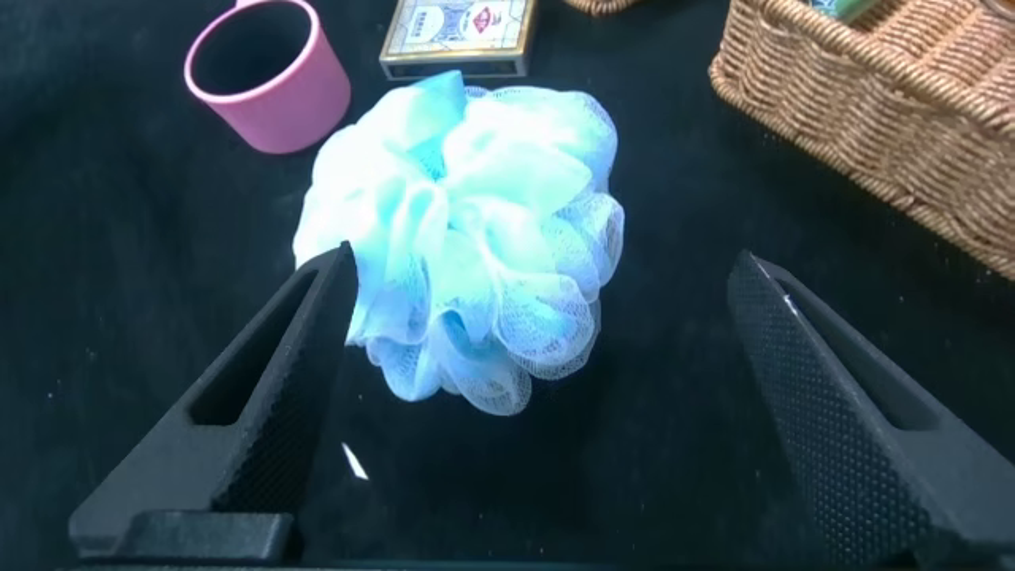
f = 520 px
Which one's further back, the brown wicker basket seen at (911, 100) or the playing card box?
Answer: the playing card box
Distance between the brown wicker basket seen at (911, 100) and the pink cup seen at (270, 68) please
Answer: 364 millimeters
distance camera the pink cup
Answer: 352 millimeters
